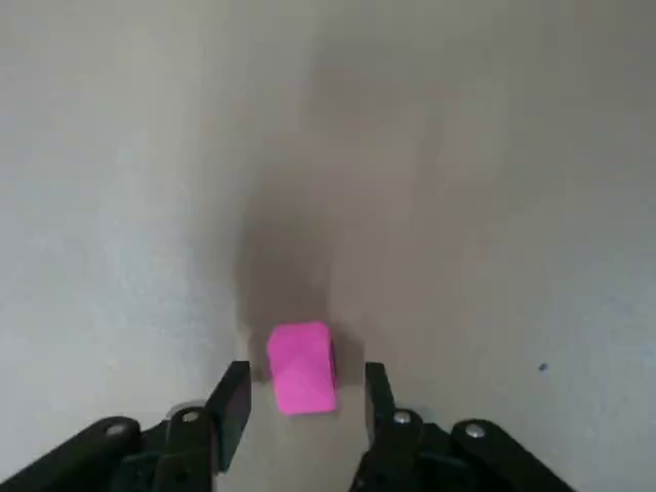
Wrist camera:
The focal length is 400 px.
Input: Guess how far pixel x=506, y=74 is from the lens.
Output: 13.8 cm from the camera.
Input: Need depth of pixel x=299, y=446 from the camera.
Output: That's 17.3 cm.
Input: Seen from the camera, which is farther off, pixel x=4, y=303 or pixel x=466, y=120?
Output: The more distant is pixel x=4, y=303.
Input: Give me the range from the camera to pixel x=500, y=415.
Output: Close to 16.4 cm.
Input: Find the distance between pixel x=335, y=421 and the camera.
Output: 17.0 cm, roughly.
Input: What depth would a depth sensor at the camera report for pixel x=321, y=18?
Output: I'd estimate 13.8 cm.
